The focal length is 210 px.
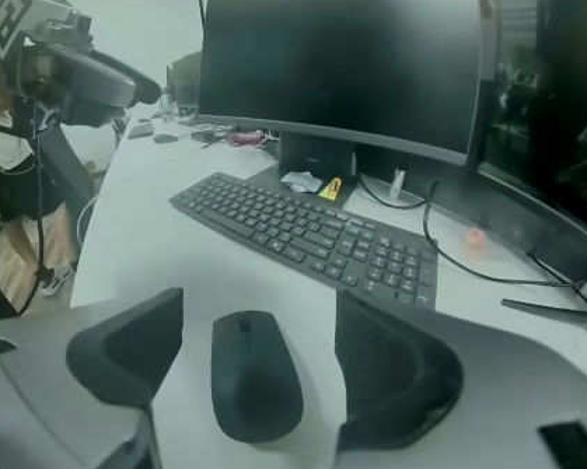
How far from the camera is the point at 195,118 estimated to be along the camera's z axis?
1243mm

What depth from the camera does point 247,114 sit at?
369mm

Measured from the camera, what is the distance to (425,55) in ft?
0.702

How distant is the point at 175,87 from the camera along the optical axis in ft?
3.733

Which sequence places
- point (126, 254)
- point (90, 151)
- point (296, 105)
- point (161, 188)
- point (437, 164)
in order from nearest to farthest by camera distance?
point (126, 254) < point (296, 105) < point (437, 164) < point (161, 188) < point (90, 151)

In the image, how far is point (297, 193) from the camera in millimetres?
396

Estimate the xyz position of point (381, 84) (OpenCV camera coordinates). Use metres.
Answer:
(0.140, -0.212, 0.258)

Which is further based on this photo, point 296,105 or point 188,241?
point 296,105

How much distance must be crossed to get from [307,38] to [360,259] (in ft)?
1.167

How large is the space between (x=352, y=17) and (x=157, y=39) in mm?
2943

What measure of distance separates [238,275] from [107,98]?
0.742 feet

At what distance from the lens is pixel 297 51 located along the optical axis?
278 mm

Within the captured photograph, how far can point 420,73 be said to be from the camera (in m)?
0.229

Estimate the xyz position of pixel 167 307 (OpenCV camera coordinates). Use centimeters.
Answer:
(-4.9, 3.1, 7.6)

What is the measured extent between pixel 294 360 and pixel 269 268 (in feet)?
0.364

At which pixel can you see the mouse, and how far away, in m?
(252, 373), 0.138 m

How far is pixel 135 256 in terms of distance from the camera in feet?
0.787

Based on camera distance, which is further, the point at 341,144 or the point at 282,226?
the point at 341,144
